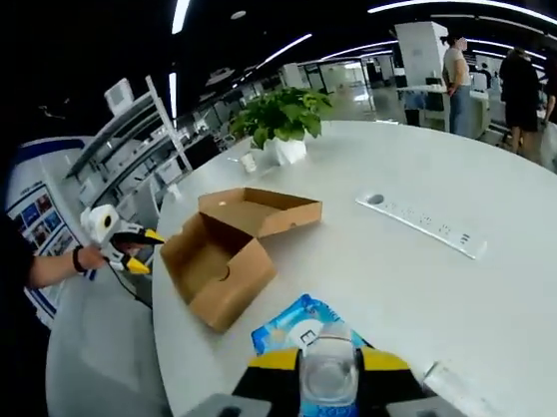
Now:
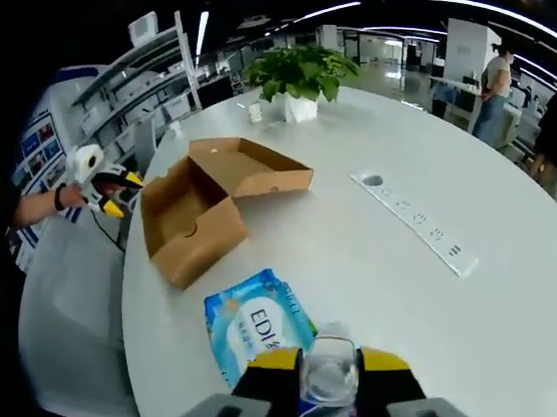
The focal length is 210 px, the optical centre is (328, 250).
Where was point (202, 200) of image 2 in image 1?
[222, 249]
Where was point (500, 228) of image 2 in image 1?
[498, 208]
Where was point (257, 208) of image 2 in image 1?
[277, 246]
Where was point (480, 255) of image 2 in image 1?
[487, 236]
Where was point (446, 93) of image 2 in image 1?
[415, 100]
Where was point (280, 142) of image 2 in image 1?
[281, 184]
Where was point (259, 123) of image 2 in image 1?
[254, 172]
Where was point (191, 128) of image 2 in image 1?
[190, 188]
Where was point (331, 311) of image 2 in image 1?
[372, 318]
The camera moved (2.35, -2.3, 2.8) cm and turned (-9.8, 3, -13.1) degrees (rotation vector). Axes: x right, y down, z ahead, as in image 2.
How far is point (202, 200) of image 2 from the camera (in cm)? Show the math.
Match in image 1: (222, 249)
Lens distortion: too large to triangulate
Estimated depth: about 40.7 cm
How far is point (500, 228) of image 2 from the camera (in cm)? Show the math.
Match in image 1: (498, 208)
Lens distortion: too large to triangulate
Estimated depth: about 32.4 cm
